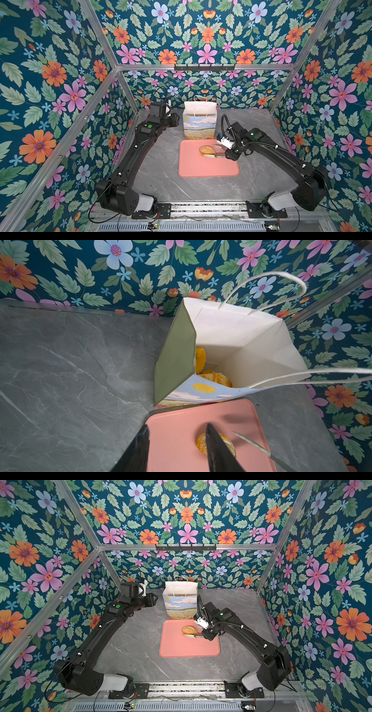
Measured in 3D, the distance from the paper bag @ (x=241, y=341) to the surface at (x=94, y=339) is 421 millimeters.
The paper bag @ (x=241, y=341) has a depth from the camera of 319 millimeters.
Between the surface at (x=259, y=303) and the surface at (x=66, y=411), the one that comes first in depth is the surface at (x=66, y=411).
In this image, the depth of the surface at (x=236, y=312) is roughly 230 millimeters.
The surface at (x=259, y=303) and the surface at (x=204, y=275) sit about 308 millimeters from each other.
